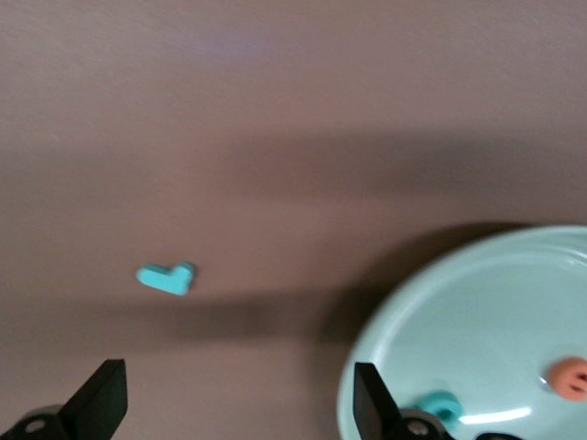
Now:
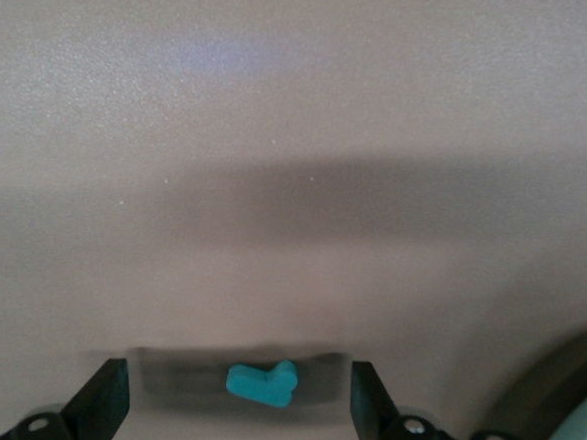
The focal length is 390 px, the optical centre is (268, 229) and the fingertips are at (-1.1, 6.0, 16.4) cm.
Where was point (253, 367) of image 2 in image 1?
[159, 266]
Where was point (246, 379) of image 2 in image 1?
[154, 273]
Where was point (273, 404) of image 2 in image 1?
[173, 292]
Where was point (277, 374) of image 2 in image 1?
[177, 270]
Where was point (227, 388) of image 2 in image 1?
[138, 278]
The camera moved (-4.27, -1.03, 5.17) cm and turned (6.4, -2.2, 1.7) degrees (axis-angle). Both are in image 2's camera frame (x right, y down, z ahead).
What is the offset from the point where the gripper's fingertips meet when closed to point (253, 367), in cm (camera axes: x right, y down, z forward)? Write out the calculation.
Same point in image 1: (159, 266)
Lens distortion: small
With the camera's turn undone = (159, 266) rotated by (-6.4, 2.2, -1.7) degrees = (175, 313)
Parallax in x = 175 − 253 = -78 px
Pixels from centre = 175 − 268 = -93 px
Depth = (focal length × move right − pixels from centre × move ahead) / parallax = (390 × (-4.27) − (-93) × 5.17) / (-78) = (-1665.3 − (-480.81)) / (-78) = -1184.49 / (-78) = 15.2 cm
Right of the camera = (x − centre x) × depth / focal length = (253 − 268) × 15.2 / 390 = -0.6 cm
Down from the camera = (y − centre y) × depth / focal length = (367 − 229) × 15.2 / 390 = 5.4 cm
From the fingertips = (right, down, depth) − fingertips = (-0.6, 5.4, 15.2) − (-1.1, 6.0, 16.4) = (0.5, -0.6, -1.2) cm
Is that point where the fingertips would close? yes
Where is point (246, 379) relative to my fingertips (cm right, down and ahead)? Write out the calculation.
Same point in image 1: (154, 273)
Lens distortion: small
With the camera's turn undone = (154, 273) rotated by (-6.4, 2.2, -1.7) degrees = (170, 320)
Parallax in x = 170 − 246 = -76 px
Pixels from centre = 170 − 268 = -98 px
Depth = (focal length × move right − pixels from centre × move ahead) / parallax = (390 × (-4.27) − (-98) × 5.17) / (-76) = (-1665.3 − (-506.66)) / (-76) = -1158.64 / (-76) = 15.2 cm
Right of the camera = (x − centre x) × depth / focal length = (246 − 268) × 15.2 / 390 = -0.9 cm
Down from the camera = (y − centre y) × depth / focal length = (379 − 229) × 15.2 / 390 = 5.8 cm
From the fingertips = (right, down, depth) − fingertips = (-0.9, 5.8, 15.2) − (-1.1, 6.0, 16.4) = (0.2, -0.2, -1.2) cm
Is that point where the fingertips would close? yes
